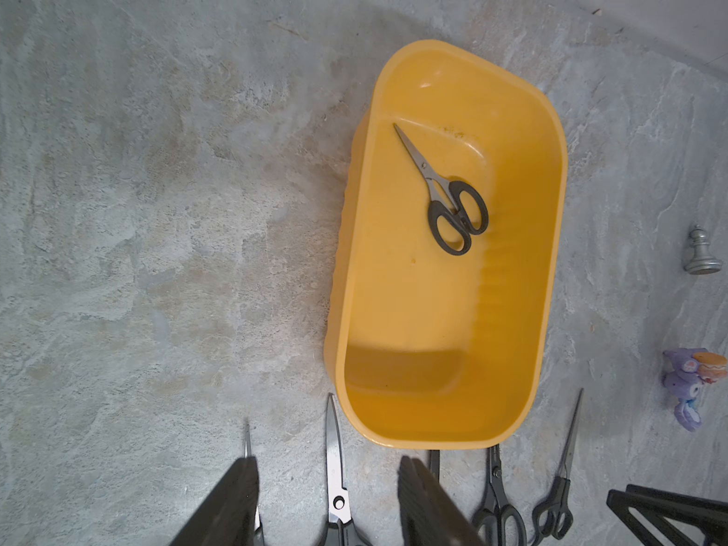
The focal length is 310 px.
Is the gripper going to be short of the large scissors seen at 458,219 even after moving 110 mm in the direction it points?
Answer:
yes
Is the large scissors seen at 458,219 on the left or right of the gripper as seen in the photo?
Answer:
Right, no doubt.
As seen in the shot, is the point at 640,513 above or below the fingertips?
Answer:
In the shot, the point at 640,513 is below the fingertips.
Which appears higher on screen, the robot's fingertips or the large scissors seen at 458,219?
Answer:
In the picture, the large scissors seen at 458,219 appears higher than the robot's fingertips.
